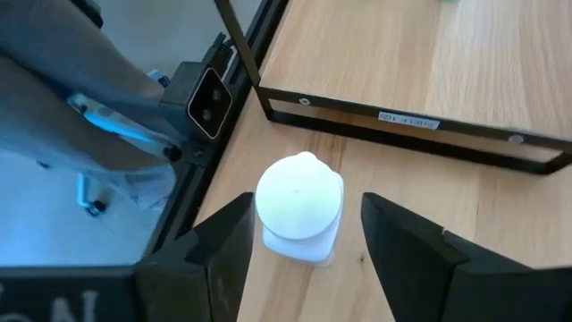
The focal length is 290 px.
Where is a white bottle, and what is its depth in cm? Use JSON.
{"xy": [298, 198], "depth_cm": 12.8}
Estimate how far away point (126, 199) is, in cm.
114.9
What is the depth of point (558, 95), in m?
0.17
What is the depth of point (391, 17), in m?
0.21
